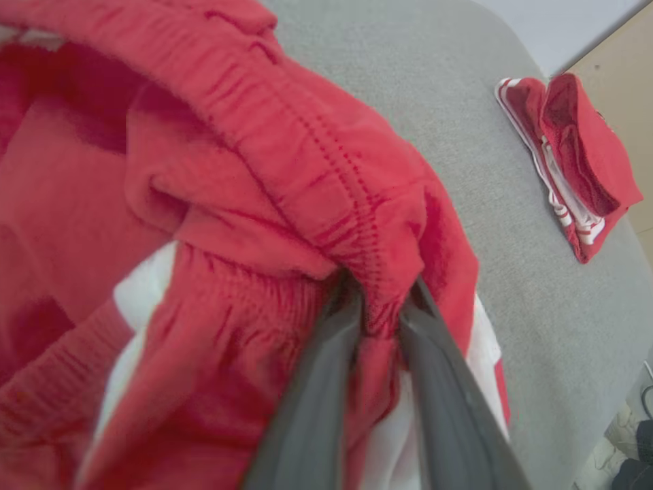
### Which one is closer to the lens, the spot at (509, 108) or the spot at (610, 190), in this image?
The spot at (610, 190).

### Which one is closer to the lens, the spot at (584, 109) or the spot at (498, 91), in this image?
The spot at (584, 109).

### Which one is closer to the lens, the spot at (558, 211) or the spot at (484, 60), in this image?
The spot at (558, 211).

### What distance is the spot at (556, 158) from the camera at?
25.0 cm.

